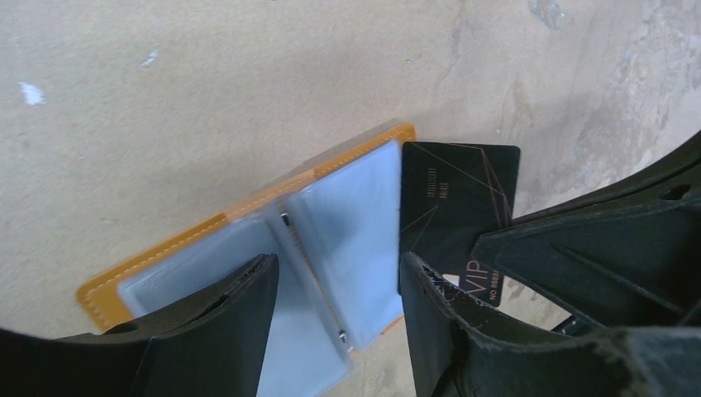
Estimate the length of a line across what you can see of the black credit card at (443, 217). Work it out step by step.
Physical span ≈ 5.1 cm
Endpoints: (401, 212), (505, 226)
Span in pixels = √((505 − 401)² + (226 − 212)²) = 105 px
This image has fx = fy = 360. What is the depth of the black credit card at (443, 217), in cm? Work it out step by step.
Depth = focal length × physical span / span in pixels = 360 × 5.1 / 105 = 17.5 cm
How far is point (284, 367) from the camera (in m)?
0.162
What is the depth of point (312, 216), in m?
0.161
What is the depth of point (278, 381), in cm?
16.1
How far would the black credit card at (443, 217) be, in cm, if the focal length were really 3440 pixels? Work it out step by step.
Depth = focal length × physical span / span in pixels = 3440 × 5.1 / 105 = 167.1 cm
